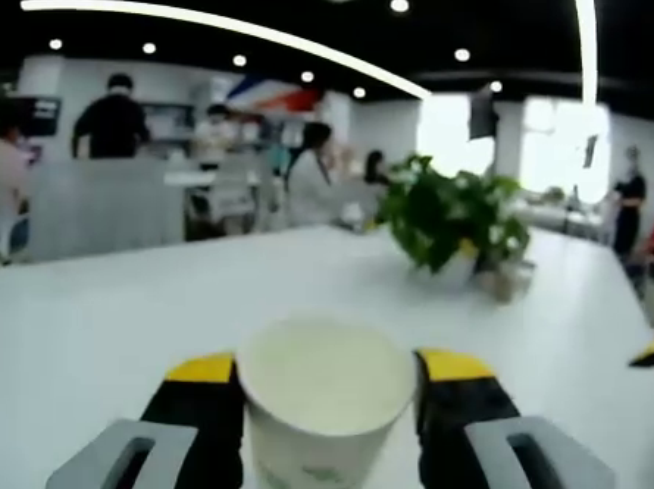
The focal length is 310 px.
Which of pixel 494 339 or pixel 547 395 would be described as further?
pixel 494 339

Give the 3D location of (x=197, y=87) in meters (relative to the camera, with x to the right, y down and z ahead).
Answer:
(-2.158, -2.586, 4.417)

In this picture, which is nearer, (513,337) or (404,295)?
(513,337)

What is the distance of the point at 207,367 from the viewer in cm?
10.1

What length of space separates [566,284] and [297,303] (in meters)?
0.803

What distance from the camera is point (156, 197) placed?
816 mm

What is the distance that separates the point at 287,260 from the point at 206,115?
475.1 centimetres

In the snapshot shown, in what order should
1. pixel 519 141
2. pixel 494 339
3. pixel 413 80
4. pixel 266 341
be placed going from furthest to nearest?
pixel 413 80
pixel 519 141
pixel 494 339
pixel 266 341

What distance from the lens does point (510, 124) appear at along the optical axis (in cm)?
446.2

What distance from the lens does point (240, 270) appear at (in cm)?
73.2

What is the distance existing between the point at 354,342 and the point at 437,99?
626.5 centimetres

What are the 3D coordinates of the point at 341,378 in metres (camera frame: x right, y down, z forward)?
(0.005, 0.048, 0.104)

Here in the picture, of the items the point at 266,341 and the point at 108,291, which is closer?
the point at 266,341

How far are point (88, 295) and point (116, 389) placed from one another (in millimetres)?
297

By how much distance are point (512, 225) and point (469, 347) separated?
0.998ft

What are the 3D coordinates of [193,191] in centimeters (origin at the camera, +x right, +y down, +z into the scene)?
(-114.7, -44.1, 248.9)

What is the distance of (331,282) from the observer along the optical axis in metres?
0.710

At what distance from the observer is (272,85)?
537.8 centimetres

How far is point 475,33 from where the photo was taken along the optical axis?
10.032 feet

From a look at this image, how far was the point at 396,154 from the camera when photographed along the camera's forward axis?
19.996 ft

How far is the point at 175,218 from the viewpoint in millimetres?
2449

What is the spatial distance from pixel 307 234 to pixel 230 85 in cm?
486.8

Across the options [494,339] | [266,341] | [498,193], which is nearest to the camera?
[266,341]
